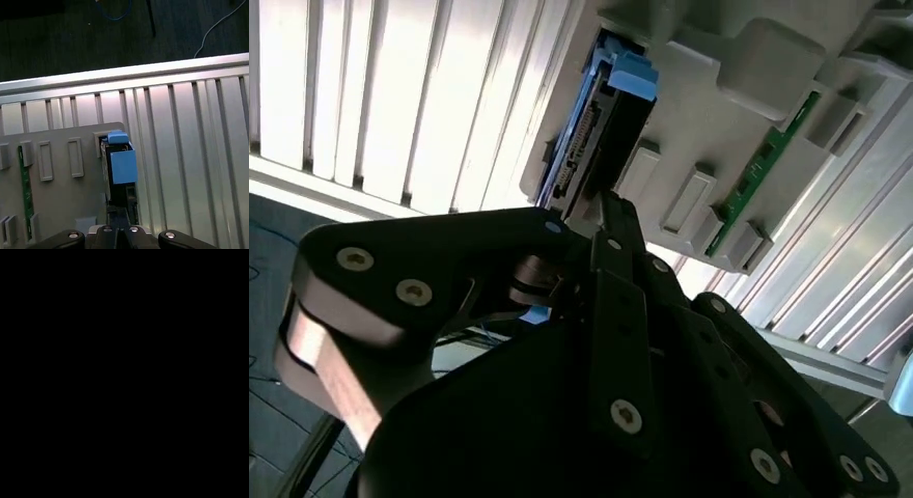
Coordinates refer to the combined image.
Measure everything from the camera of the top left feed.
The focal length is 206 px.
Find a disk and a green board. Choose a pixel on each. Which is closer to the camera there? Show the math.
Disk: at (119, 165), depth ≈ 16.6 cm
Green board: at (25, 182), depth ≈ 29.5 cm
Compare the depths: 16.6 < 29.5
Closer to the camera: disk
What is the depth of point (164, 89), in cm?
33.1
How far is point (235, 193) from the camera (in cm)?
32.7
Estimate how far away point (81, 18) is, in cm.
115.5
